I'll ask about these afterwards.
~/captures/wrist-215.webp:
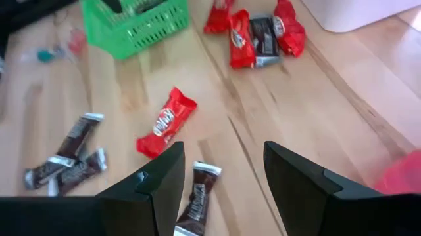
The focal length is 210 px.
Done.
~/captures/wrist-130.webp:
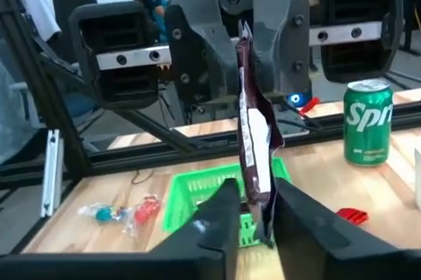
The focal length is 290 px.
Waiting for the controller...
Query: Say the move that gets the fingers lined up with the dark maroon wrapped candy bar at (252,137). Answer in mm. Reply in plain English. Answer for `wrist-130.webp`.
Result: It needs 4 mm to the left and 21 mm up.
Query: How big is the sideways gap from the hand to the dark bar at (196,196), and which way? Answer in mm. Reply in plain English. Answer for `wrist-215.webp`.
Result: For the dark bar at (196,196): 23 mm to the left.
